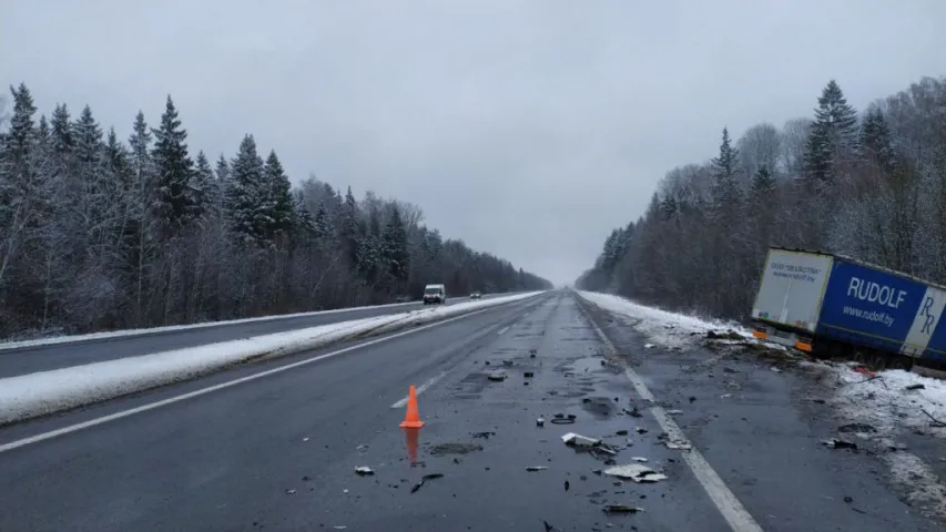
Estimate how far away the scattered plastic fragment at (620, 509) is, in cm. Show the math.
Edges: (603, 508), (642, 508)
Actual size ≈ 30.0 cm
Size in the image = 642 − 603 = 39 px
Focal length ≈ 630 px
Distance from the camera = focal length × actual size ÷ size in the image = 630 × 30.0 ÷ 39 = 484.6 cm
